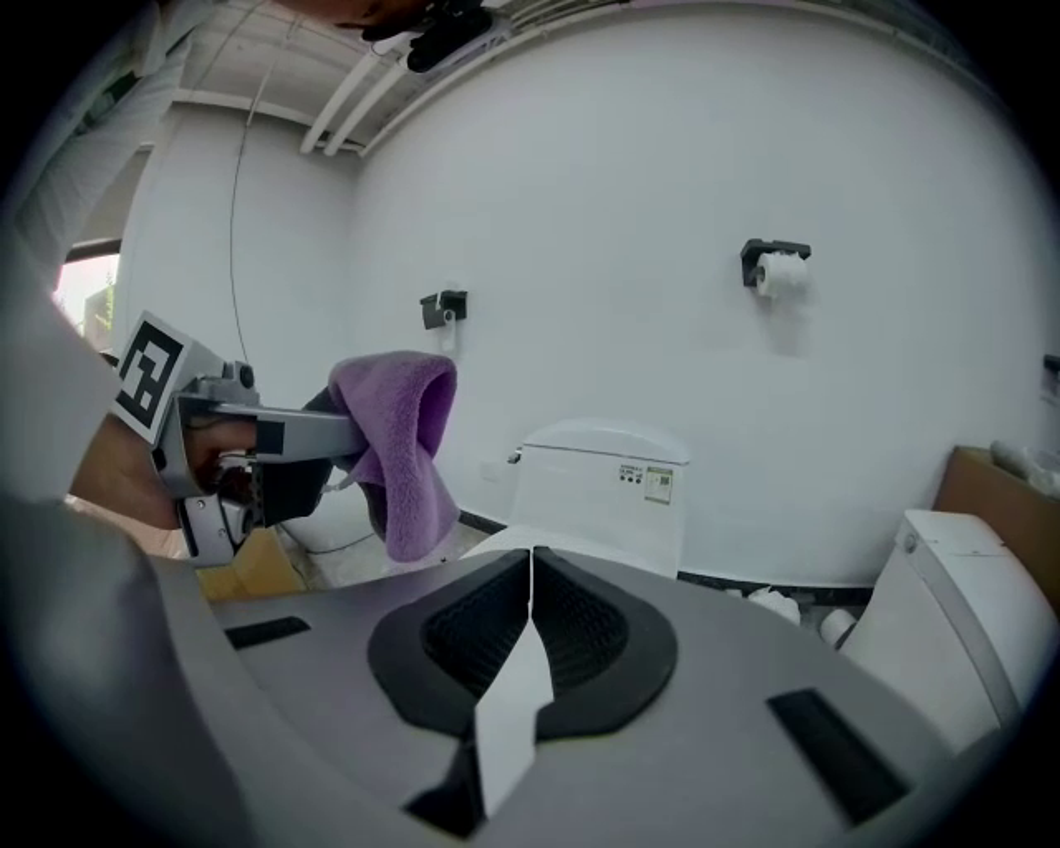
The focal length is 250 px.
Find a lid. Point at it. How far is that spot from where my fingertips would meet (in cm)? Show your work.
Where the fingertips would meet: pixel (516, 544), depth ≈ 10.7 cm
Lid: pixel (631, 439), depth ≈ 46.9 cm
Forward = object depth - fingertip depth = 46.9 - 10.7 = 36.2 cm
Right of the fingertips ≈ 20.2 cm
Down from the fingertips ≈ -2.8 cm
Distance = sqrt(forward^2 + right^2 + down^2) = sqrt(36.2^2 + 20.2^2 + (-2.8)^2) = 41.5 cm
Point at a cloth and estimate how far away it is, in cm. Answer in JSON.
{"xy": [395, 396], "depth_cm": 9.9}
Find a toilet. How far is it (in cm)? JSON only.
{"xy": [602, 487], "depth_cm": 50.0}
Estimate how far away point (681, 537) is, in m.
0.418
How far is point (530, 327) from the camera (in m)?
0.819
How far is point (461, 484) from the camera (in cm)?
118.1
